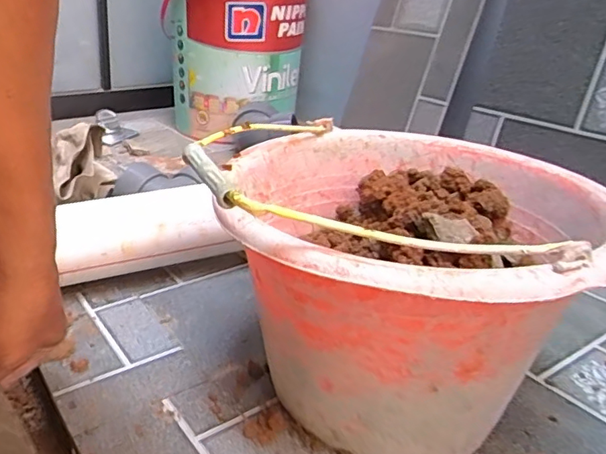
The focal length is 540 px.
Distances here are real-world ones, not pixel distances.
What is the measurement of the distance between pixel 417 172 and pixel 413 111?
0.43 metres

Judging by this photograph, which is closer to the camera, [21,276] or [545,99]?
[21,276]

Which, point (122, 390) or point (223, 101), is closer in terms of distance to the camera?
point (122, 390)

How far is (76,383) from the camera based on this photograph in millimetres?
458

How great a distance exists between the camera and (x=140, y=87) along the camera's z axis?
4.055 feet

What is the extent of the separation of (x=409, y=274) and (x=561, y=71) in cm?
61.3

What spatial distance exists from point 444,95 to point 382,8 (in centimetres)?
21.9

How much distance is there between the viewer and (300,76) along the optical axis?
1192 mm

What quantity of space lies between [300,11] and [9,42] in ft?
2.91

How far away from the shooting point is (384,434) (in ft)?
1.33

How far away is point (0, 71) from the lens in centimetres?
26.9

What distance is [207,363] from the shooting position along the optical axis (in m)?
0.50

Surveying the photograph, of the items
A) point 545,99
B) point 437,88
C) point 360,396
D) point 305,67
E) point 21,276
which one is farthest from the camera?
point 305,67

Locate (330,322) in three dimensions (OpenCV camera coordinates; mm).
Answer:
(15, 59, 352)

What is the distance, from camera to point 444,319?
339 millimetres

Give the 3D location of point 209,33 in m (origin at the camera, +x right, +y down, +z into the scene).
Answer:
(-0.179, -0.368, 0.993)

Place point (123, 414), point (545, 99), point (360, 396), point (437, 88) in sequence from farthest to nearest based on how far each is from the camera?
point (437, 88) > point (545, 99) > point (123, 414) > point (360, 396)

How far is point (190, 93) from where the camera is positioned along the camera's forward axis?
106.7 cm

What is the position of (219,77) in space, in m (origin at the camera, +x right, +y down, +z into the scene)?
(-0.165, -0.293, 1.030)

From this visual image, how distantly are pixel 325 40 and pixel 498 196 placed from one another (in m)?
0.72

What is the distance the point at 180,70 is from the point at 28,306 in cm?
82.4

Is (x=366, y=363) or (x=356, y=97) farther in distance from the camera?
(x=356, y=97)

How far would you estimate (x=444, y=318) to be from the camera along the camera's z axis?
339 mm
